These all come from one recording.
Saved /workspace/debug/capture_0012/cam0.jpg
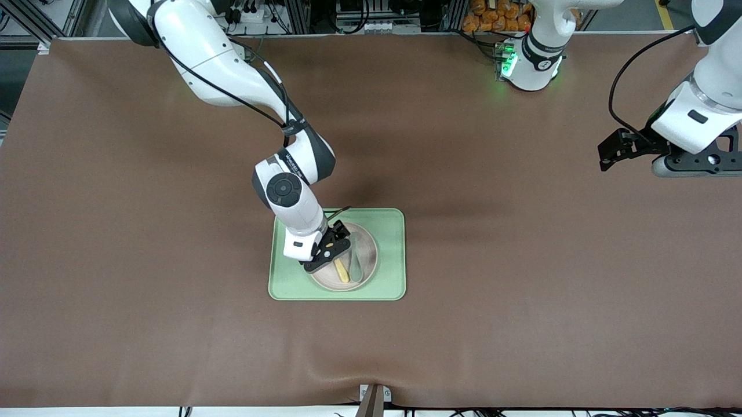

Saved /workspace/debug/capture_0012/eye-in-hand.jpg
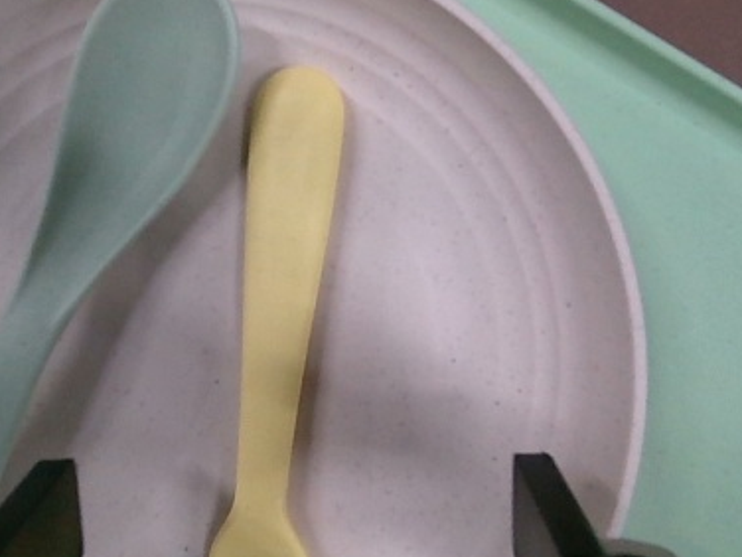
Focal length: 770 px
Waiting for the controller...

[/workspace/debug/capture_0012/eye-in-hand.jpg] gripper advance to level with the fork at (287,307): 22 millimeters
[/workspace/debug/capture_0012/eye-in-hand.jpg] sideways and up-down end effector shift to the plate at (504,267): 48 millimeters right, 43 millimeters up
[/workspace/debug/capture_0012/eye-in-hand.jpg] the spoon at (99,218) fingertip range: 75 millimeters
